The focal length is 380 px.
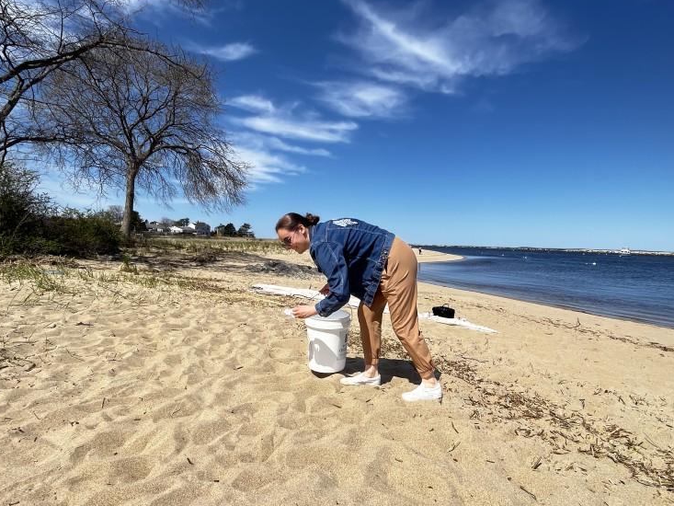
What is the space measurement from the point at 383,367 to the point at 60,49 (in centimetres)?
1243

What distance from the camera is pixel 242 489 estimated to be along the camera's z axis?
208cm

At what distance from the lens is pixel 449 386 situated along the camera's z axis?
3866 millimetres

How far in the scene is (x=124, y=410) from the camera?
2.80m

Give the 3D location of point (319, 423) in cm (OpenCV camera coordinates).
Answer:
(-14, 135, 289)

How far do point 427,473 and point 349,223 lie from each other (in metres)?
2.02

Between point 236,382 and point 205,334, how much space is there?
1.45m

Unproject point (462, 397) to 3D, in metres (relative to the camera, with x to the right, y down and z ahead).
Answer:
(1.24, 1.44, 3.60)

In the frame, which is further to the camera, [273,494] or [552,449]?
[552,449]

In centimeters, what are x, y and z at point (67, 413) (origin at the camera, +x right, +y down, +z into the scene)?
(-194, 117, 268)

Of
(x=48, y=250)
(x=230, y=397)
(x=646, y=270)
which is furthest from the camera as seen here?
(x=646, y=270)

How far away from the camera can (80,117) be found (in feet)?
43.5

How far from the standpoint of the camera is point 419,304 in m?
10.1

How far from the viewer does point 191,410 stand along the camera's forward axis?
9.53 ft

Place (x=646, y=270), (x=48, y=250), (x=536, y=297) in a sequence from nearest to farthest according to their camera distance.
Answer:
(x=48, y=250)
(x=536, y=297)
(x=646, y=270)

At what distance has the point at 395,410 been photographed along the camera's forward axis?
126 inches

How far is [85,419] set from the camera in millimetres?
2632

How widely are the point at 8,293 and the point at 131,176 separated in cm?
1349

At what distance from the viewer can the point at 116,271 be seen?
8.77 meters

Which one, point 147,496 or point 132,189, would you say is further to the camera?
point 132,189

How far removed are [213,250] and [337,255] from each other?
1762 centimetres

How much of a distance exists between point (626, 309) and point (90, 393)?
16.2 meters

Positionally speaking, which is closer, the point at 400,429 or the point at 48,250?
the point at 400,429
